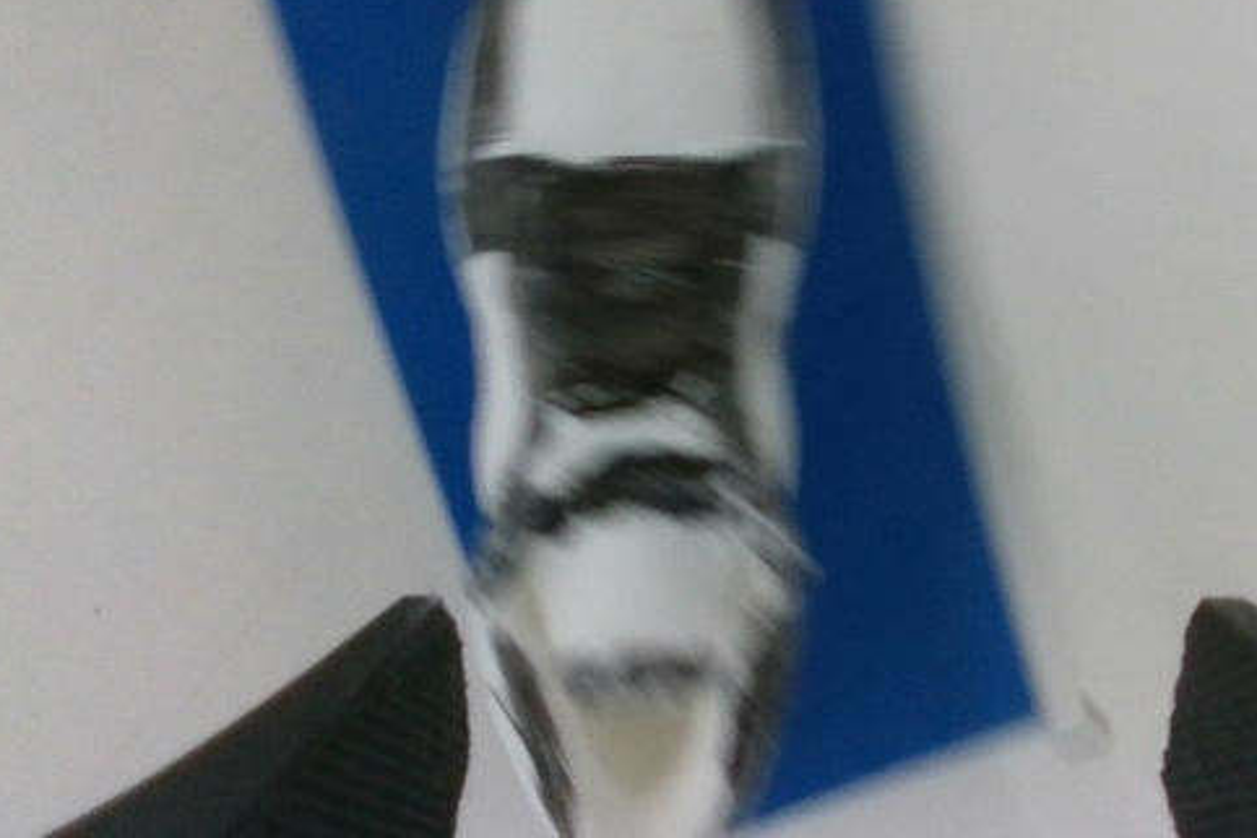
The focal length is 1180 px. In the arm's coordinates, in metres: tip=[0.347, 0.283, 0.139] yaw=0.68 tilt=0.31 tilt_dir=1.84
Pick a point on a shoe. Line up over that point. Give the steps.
Shoe: at (631, 94)
Where the gripper would land: (762, 560)
Offset right in the picture ≈ -0.019 m
Offset up in the picture ≈ 0.067 m
Picture right, in the arm's axes = (cos(yaw), sin(yaw)) = (cos(0.68), sin(0.68)) = (0.778, 0.629)
Picture up, in the arm's axes = (-sin(yaw), cos(yaw)) = (-0.629, 0.778)
Move = offset right · picture right + offset up · picture up = -0.019 · (0.778, 0.629) + 0.067 · (-0.629, 0.778) = (-0.057, 0.040) m
New position = tip + move = (0.347, 0.283) + (-0.057, 0.040) = (0.290, 0.323) m
Length of the move = √((-0.057)² + 0.040²) = 0.070 m
Lined up already (within 0.02 m)? 0.070 ≥ 0.02, so no
